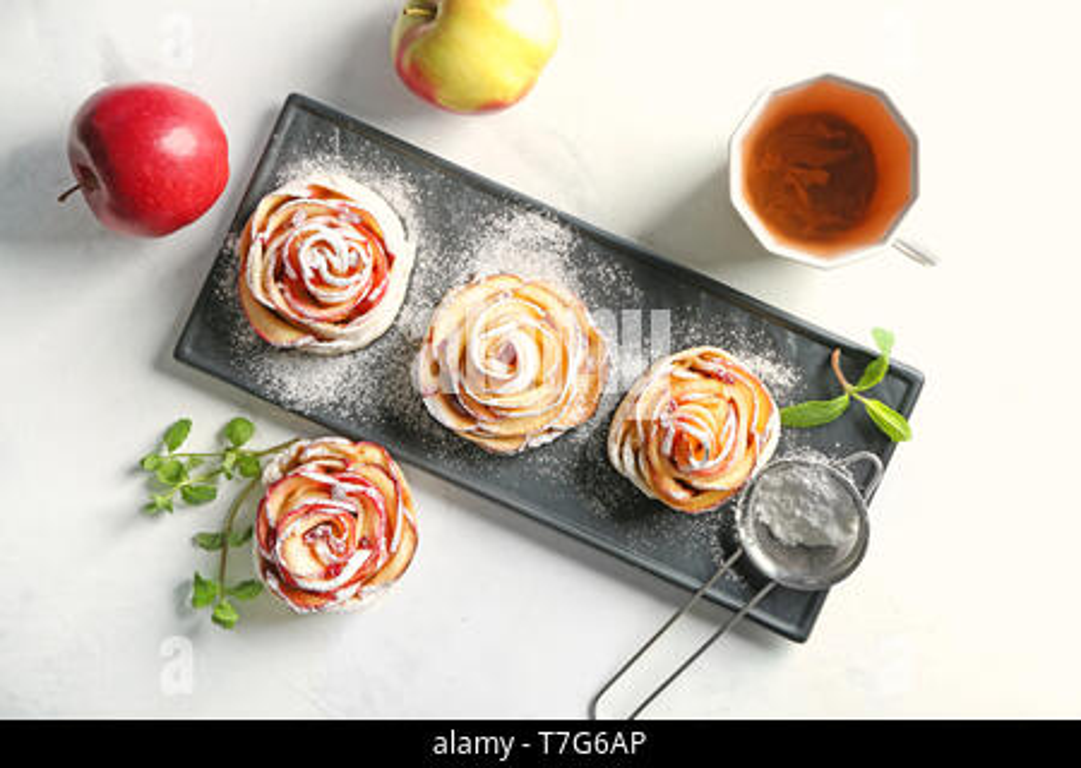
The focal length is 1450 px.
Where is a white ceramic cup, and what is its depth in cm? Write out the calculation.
Position in the image: (885, 164)
Edges: (774, 90), (926, 265)
Size in the image = √((926 − 774)² + (265 − 90)²) = 232 px
Physical size ≈ 10.3 cm
Depth = focal length × physical size ÷ size in the image = 1450 × 10.3 ÷ 232 = 64.4 cm
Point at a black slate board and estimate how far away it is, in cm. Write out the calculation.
Position in the image: (565, 462)
Edges: (234, 224), (890, 454)
Size in the image = √((890 − 234)² + (454 − 224)²) = 695 px
Physical size ≈ 33.3 cm
Depth = focal length × physical size ÷ size in the image = 1450 × 33.3 ÷ 695 = 69.5 cm
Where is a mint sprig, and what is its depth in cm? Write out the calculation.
Position in the image: (205, 490)
Edges: (188, 418), (227, 627)
Size in the image = √((227 − 188)² + (627 − 418)²) = 213 px
Physical size ≈ 10.3 cm
Depth = focal length × physical size ÷ size in the image = 1450 × 10.3 ÷ 213 = 70.1 cm
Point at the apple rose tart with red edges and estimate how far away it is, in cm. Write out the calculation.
Position in the image: (510, 363)
Edges: (414, 366), (606, 363)
Size in the image = √((606 − 414)² + (366 − 363)²) = 192 px
Physical size ≈ 8.7 cm
Depth = focal length × physical size ÷ size in the image = 1450 × 8.7 ÷ 192 = 65.7 cm
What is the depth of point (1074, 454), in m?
0.720
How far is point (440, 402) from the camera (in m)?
0.670
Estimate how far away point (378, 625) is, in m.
0.716
